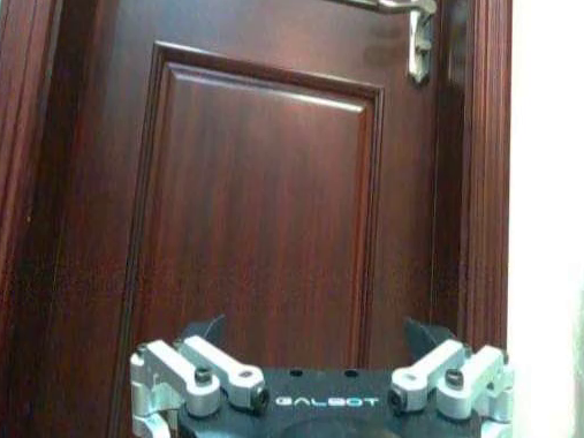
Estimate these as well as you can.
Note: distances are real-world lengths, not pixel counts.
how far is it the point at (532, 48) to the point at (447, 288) 0.386 metres.
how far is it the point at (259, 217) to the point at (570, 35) 0.669 metres.
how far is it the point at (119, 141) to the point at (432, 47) 0.650 metres.
